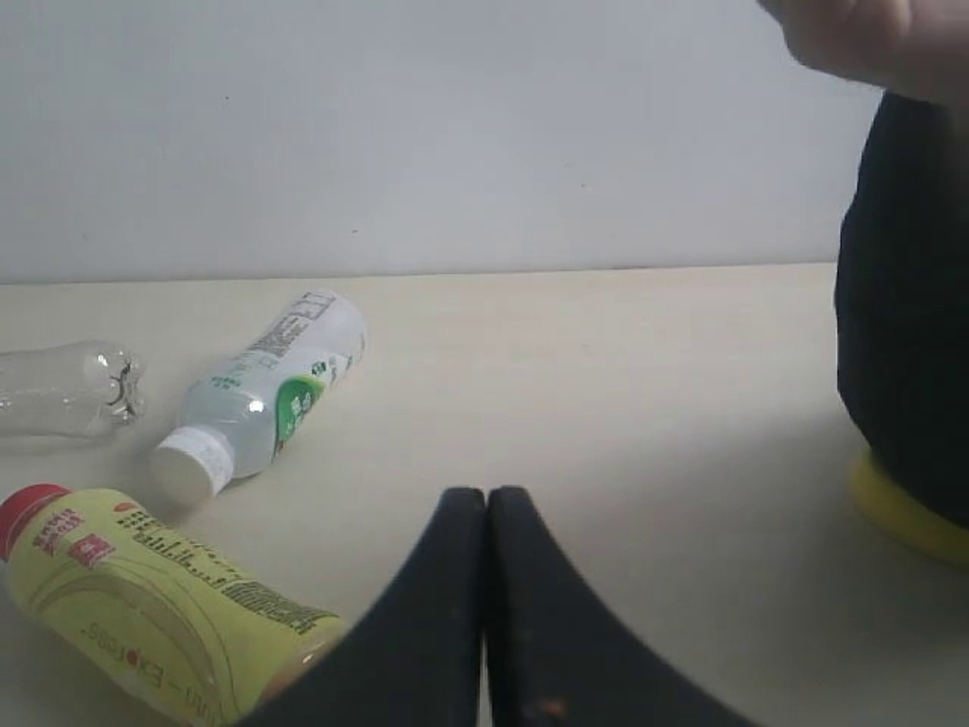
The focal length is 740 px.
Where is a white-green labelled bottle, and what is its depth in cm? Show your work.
Position in the image: (265, 394)
Edges: (218, 365), (295, 430)
Size in the image = sqrt((295 - 218)^2 + (430 - 365)^2) = 101 px
Real size: about 6.0 cm
Distance from the camera = focal length * real size / size in the image = 740 * 6.0 / 101 = 44.0 cm
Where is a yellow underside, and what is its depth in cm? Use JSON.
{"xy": [912, 517], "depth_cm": 38.4}
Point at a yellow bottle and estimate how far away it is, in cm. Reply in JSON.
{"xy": [135, 614], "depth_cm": 29.3}
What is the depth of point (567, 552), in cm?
39.1
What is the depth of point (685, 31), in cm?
60.1
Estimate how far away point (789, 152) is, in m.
0.65
